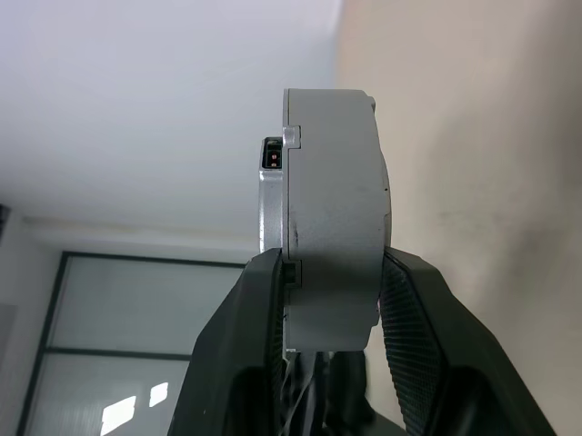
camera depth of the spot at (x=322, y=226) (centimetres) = 8.9
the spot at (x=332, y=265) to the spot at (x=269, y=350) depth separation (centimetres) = 2.9
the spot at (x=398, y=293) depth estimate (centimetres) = 7.9
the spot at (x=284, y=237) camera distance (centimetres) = 8.9
